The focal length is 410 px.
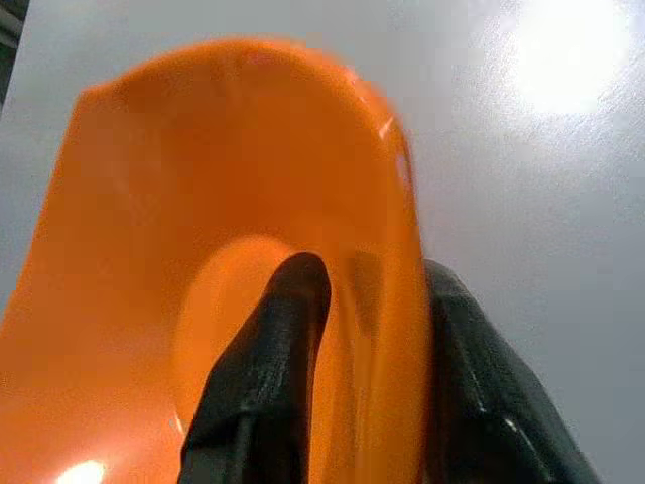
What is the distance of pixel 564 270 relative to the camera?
9.1 centimetres

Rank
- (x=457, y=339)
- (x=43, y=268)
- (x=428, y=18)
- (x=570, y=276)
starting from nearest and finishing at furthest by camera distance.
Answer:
(x=457, y=339), (x=570, y=276), (x=428, y=18), (x=43, y=268)

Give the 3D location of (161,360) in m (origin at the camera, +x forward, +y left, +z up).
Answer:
(0.171, 0.068, -0.049)

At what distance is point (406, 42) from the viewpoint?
12.5 cm

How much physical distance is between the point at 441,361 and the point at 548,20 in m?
0.097

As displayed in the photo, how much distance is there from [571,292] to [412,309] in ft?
0.148

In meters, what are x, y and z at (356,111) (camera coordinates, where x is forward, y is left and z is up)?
(0.095, -0.007, 0.031)

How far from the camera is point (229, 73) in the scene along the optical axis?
4.47 inches

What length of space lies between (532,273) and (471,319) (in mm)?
38

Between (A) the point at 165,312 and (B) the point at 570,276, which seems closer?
(B) the point at 570,276

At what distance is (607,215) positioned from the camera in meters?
0.090

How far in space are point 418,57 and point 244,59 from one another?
0.168 feet

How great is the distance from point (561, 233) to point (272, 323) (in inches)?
2.73

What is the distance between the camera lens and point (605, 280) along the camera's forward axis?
87mm

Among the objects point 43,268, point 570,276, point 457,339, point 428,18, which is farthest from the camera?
point 43,268

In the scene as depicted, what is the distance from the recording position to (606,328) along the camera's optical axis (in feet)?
0.278

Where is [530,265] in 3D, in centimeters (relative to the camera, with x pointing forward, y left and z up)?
(9.5, -4.8, -0.5)

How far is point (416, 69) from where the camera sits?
0.395 ft

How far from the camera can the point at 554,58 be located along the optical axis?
0.342ft

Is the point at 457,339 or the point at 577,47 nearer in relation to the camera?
the point at 457,339

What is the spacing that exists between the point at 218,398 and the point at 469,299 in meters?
0.044

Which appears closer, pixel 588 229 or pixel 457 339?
pixel 457 339

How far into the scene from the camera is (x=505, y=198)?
0.101 m
